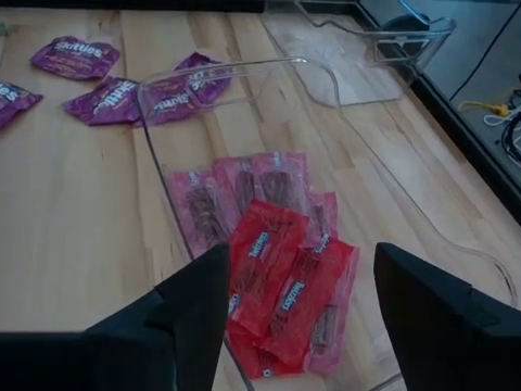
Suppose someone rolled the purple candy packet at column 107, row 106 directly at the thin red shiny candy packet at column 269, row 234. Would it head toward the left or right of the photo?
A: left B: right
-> B
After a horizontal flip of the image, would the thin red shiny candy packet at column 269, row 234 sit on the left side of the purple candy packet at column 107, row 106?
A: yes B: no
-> A
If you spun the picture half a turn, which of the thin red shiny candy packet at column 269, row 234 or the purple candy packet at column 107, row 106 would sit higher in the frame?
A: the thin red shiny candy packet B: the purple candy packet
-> A
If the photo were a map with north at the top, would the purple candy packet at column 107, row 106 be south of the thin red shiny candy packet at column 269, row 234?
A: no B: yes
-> A
